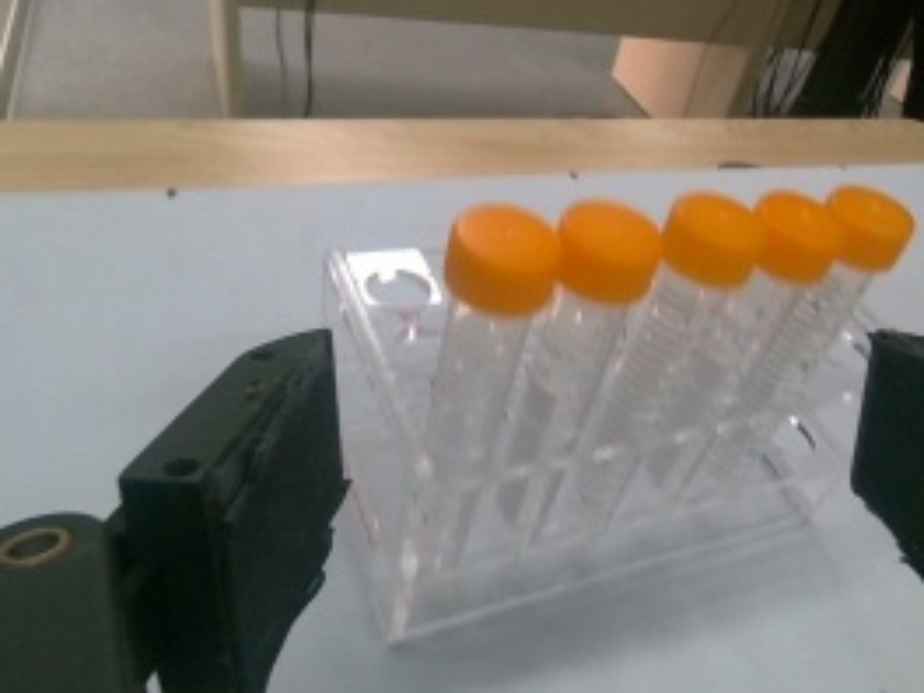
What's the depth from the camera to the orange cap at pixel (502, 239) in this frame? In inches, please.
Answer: 5.4 in
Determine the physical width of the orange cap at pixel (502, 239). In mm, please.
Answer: 19 mm
